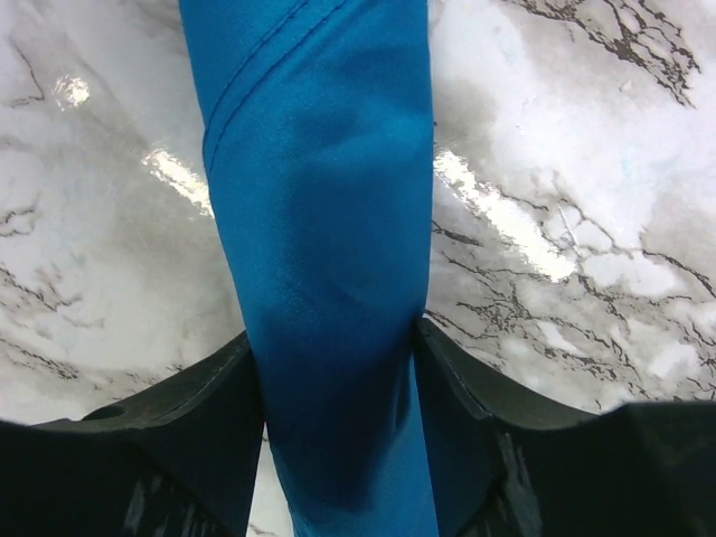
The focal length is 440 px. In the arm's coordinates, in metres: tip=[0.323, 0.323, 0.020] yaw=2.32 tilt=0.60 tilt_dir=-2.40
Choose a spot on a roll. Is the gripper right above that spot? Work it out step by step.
Roll: pixel (326, 213)
Spot straight below the gripper: (343, 328)
Gap right in the picture: about -0.003 m
Gap up in the picture: about 0.044 m
Picture right, in the arm's axes = (cos(yaw), sin(yaw)) = (cos(2.32), sin(2.32)) = (-0.681, 0.732)
Picture up, in the arm's axes = (-sin(yaw), cos(yaw)) = (-0.732, -0.681)
Move = gap right * picture right + gap up * picture up = -0.003 * (-0.681, 0.732) + 0.044 * (-0.732, -0.681) = (-0.030, -0.032) m
Target = tip + move = (0.323, 0.323) + (-0.030, -0.032) = (0.293, 0.291) m
Length of the move = sqrt((-0.030)^2 + (-0.032)^2) = 0.044 m
Lined up (within 0.02 m)? 0.044 >= 0.02, so no
